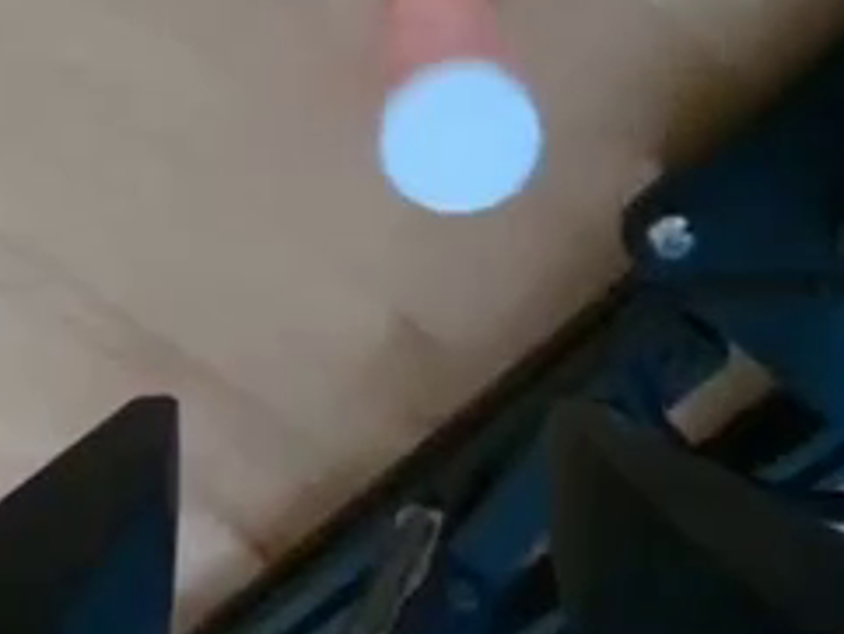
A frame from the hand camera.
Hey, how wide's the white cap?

around 2.6 centimetres

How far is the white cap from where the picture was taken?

around 18.6 centimetres

